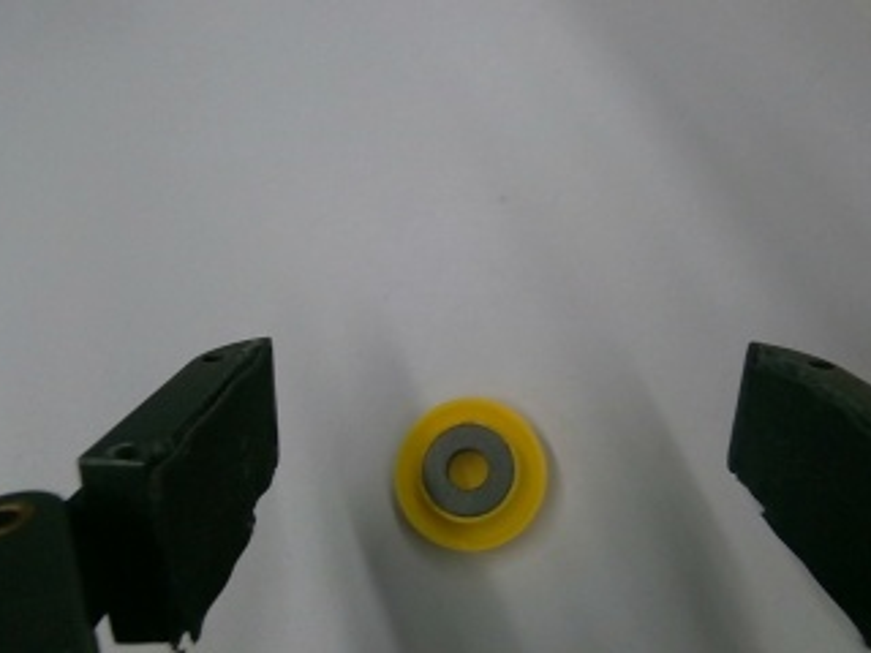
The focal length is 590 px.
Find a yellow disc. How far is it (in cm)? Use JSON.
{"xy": [464, 534], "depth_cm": 11.4}
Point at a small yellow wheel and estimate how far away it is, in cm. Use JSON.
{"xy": [472, 458], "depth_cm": 12.1}
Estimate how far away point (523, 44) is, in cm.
17.0
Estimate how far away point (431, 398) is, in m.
0.130
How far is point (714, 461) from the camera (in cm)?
11.7
